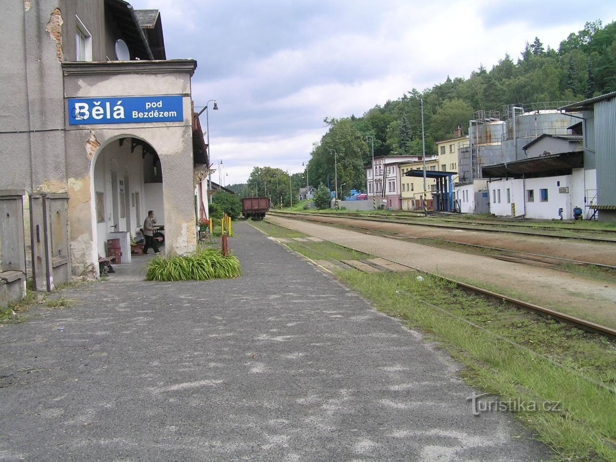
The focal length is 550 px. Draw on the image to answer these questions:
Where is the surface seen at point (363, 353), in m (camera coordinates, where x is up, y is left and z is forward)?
(-1.38, -0.62, 6.20)

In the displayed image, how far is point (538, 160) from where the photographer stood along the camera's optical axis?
37.6m

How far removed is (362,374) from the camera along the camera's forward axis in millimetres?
5453

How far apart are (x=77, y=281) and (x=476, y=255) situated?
12.3m

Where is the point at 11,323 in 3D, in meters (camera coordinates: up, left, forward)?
(-1.33, 4.26, 7.96)

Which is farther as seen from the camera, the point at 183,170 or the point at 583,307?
the point at 183,170

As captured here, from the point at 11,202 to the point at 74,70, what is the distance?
385 centimetres

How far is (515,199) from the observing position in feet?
141

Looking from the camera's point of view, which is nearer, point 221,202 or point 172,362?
point 172,362

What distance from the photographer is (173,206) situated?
12.7 meters

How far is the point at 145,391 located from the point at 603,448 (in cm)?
370

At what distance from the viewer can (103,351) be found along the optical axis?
255 inches

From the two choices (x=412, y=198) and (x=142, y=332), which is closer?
(x=142, y=332)

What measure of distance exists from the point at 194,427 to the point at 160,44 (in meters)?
21.6

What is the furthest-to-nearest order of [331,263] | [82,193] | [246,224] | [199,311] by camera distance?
[246,224] > [331,263] > [82,193] > [199,311]

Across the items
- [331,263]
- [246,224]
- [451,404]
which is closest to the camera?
[451,404]

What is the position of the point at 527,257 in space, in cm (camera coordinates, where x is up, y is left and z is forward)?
(-82, -677, 1708)

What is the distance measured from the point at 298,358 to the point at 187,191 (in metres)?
7.50

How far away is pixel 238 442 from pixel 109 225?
13292mm

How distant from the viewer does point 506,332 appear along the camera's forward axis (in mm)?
7695

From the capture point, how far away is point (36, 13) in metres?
11.7

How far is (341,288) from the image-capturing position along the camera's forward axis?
11.2 m

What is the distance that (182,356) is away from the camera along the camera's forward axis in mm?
6199
